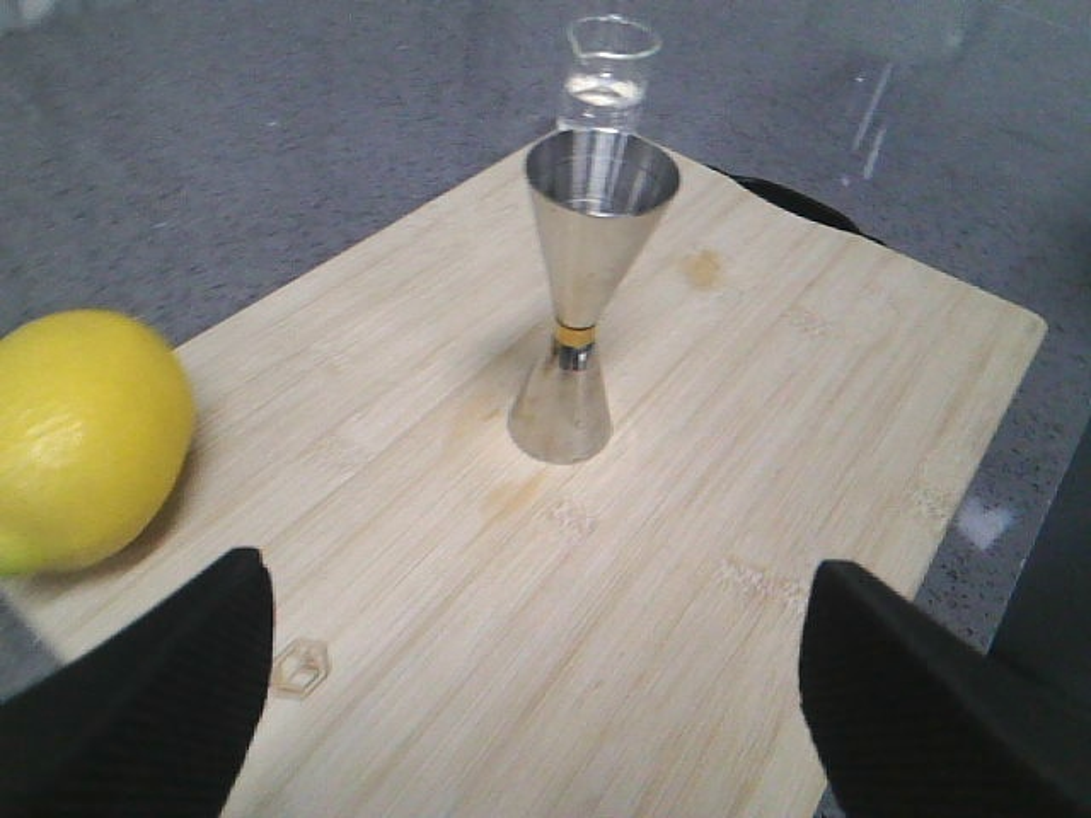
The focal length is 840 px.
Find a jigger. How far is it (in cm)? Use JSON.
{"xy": [604, 186], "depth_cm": 27.2}
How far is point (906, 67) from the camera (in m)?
0.631
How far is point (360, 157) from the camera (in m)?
0.477
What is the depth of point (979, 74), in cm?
63.6
